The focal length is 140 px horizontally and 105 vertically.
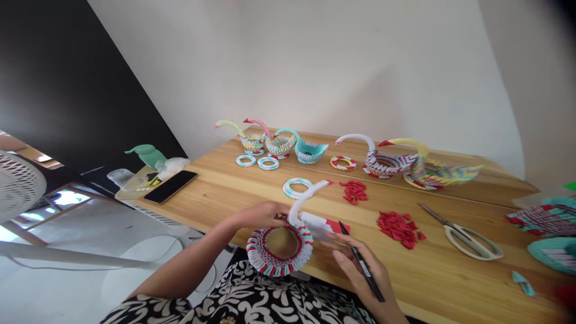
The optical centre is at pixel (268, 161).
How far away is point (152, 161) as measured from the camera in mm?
588

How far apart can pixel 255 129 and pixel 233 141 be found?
232mm

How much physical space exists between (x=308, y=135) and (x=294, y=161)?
0.364m

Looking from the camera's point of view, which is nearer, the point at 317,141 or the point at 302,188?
the point at 302,188

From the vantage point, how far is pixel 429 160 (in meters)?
0.495

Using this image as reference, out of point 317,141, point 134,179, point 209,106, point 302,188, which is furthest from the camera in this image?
point 317,141

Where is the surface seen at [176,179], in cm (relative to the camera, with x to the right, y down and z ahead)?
(-33.3, 8.8, 50.9)

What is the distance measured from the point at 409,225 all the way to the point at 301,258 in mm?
323

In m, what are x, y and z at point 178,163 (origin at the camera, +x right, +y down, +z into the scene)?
(-0.380, 0.010, 0.590)

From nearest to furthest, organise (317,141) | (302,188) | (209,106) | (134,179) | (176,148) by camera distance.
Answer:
(302,188) → (134,179) → (209,106) → (317,141) → (176,148)

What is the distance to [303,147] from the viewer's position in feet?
2.010

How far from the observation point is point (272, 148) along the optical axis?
587mm

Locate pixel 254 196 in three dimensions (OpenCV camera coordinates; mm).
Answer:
(-46, 148, 444)

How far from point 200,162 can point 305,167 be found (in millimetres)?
447

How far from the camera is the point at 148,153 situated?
577 mm

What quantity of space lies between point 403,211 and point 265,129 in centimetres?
56.7

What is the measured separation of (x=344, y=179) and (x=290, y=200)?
9.21 inches

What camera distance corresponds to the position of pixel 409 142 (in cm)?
43.2

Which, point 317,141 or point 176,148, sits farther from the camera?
point 176,148

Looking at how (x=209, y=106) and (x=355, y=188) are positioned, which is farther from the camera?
(x=209, y=106)

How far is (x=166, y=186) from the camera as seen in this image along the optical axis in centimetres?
48.5

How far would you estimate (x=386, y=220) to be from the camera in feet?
1.222

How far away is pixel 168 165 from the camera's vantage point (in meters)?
0.574
